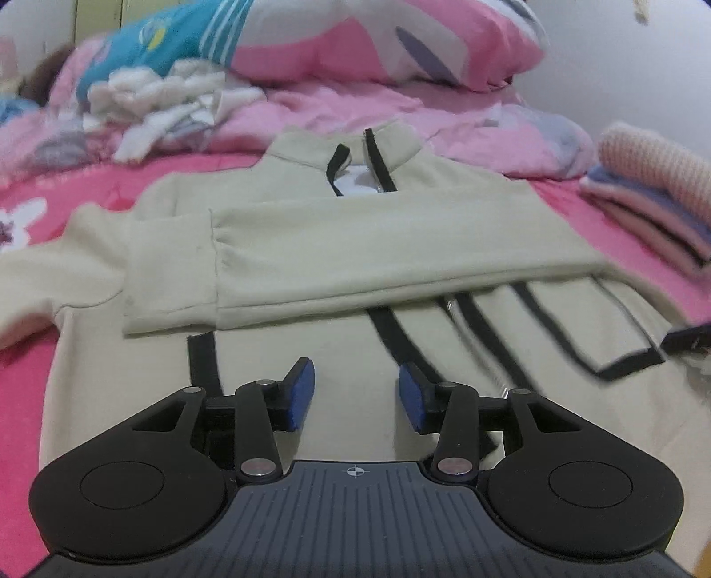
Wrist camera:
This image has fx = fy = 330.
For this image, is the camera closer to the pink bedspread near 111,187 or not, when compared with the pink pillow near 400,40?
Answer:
yes
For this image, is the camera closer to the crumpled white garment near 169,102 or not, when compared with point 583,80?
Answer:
yes
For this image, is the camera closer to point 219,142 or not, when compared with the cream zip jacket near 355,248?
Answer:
no
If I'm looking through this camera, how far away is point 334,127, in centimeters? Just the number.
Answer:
43.0
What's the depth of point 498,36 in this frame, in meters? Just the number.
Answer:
0.446
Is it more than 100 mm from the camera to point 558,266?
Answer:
yes
